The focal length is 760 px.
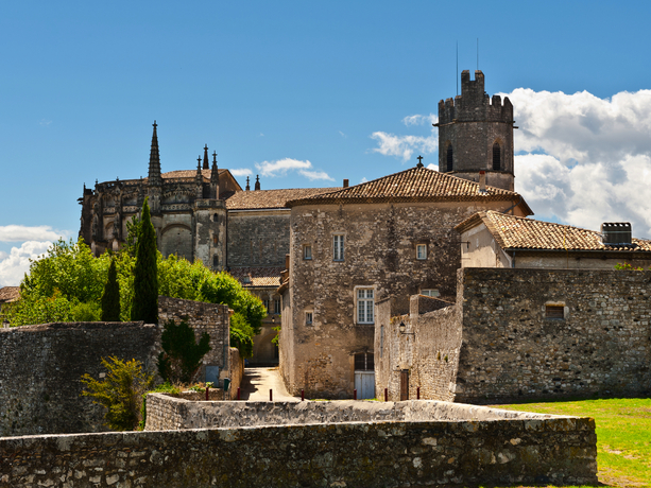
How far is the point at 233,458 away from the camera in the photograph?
852 cm

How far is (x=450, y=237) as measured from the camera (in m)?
36.7

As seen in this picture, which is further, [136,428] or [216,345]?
[216,345]

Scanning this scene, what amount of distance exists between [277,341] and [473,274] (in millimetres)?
55238

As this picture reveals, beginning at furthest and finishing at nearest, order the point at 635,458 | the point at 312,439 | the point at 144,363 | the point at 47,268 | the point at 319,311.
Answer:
the point at 47,268 > the point at 319,311 > the point at 144,363 > the point at 635,458 > the point at 312,439

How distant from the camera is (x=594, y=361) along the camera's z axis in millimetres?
20955

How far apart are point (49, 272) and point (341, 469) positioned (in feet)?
158

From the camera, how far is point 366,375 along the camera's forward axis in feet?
120

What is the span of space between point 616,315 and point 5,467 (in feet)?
57.0

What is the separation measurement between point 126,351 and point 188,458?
65.1 ft

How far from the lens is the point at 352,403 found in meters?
13.8

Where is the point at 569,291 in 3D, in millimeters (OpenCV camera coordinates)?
(6765, 1309, 20957)

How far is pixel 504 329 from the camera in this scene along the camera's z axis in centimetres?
2096

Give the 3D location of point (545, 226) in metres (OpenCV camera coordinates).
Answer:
(8.14, -0.65, 28.03)

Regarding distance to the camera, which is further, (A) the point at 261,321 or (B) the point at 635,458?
(A) the point at 261,321

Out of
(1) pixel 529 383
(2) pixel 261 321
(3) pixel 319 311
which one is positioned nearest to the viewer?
(1) pixel 529 383

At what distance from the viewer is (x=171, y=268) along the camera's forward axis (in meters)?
54.7

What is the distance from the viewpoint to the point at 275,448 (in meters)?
8.60

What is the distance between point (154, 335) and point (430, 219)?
50.7 ft

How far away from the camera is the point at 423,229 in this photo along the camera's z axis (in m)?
37.0

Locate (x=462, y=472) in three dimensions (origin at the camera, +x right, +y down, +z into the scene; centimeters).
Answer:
(158, 264, 877)

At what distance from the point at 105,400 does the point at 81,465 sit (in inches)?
705

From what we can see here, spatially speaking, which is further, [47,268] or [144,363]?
[47,268]
